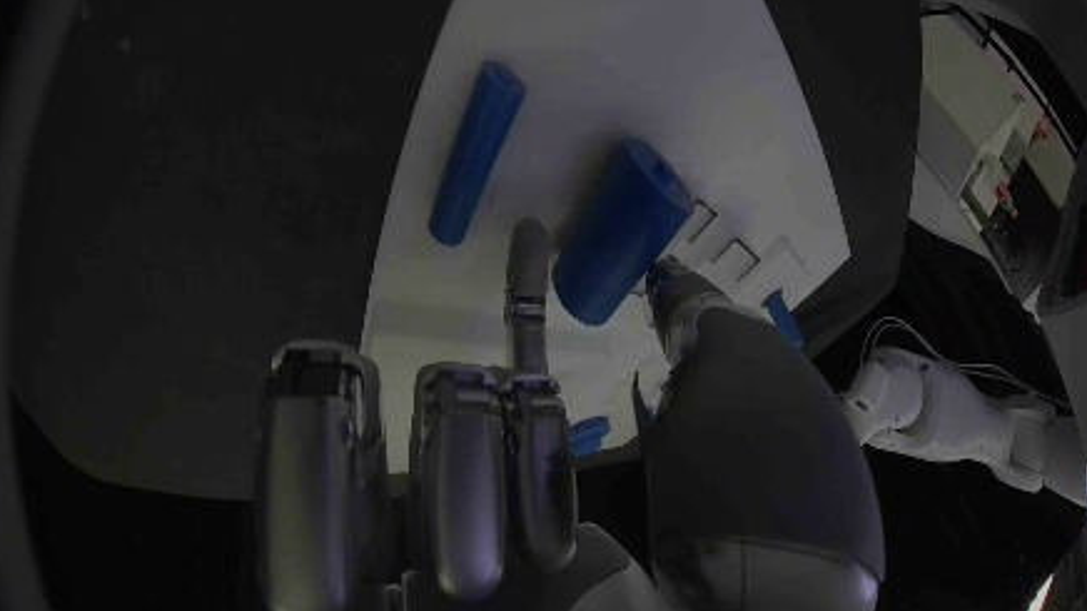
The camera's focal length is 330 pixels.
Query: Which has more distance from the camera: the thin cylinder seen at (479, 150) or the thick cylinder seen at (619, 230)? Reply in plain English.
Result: Given the thick cylinder seen at (619, 230) and the thin cylinder seen at (479, 150), the farther one from the lens is the thick cylinder.
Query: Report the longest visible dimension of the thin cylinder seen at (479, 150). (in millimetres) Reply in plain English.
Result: The real-world length of the thin cylinder seen at (479, 150) comes to approximately 52 mm.
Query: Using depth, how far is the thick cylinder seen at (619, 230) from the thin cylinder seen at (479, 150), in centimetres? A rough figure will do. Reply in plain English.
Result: Between the thick cylinder seen at (619, 230) and the thin cylinder seen at (479, 150), the distance is 5 cm.
